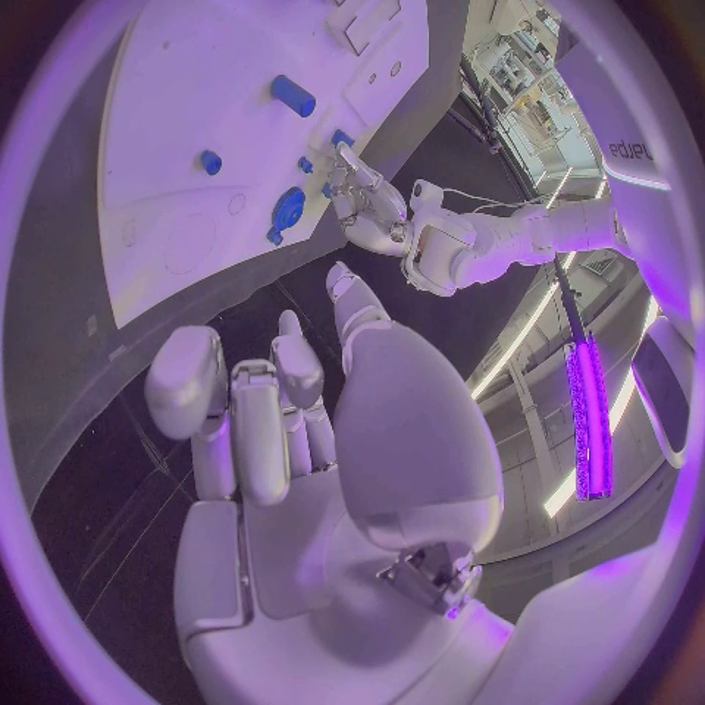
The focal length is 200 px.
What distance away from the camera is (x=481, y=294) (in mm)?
1008

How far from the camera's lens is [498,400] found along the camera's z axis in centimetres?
215.2

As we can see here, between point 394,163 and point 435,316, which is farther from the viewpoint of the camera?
point 435,316

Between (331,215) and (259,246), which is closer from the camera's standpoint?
(259,246)

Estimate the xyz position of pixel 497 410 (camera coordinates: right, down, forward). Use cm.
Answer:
(198.2, 61.5, 211.5)

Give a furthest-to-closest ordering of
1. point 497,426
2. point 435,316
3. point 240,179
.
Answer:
point 497,426 → point 435,316 → point 240,179

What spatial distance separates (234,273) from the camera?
0.280 metres

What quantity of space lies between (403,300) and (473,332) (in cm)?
50.6

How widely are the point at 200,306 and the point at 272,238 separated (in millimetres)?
138

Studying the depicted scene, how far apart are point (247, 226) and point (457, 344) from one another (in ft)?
3.886

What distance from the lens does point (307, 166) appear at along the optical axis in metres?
0.211

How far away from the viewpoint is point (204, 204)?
139 millimetres

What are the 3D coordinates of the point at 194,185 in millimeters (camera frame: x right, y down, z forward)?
(-119, -104, 107)

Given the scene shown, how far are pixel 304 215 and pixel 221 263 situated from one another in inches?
7.09

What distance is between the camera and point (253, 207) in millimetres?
205

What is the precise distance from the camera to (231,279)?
28.1 centimetres

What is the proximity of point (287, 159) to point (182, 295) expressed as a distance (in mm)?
189

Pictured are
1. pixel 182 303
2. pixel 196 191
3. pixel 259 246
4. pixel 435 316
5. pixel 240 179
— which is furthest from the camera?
pixel 435 316

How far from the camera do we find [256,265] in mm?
322

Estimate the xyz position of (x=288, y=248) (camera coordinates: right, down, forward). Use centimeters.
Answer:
(-12.2, -17.6, 38.9)

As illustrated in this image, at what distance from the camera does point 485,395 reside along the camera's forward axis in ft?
7.391

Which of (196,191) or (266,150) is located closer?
(196,191)

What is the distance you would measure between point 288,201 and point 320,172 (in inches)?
3.05
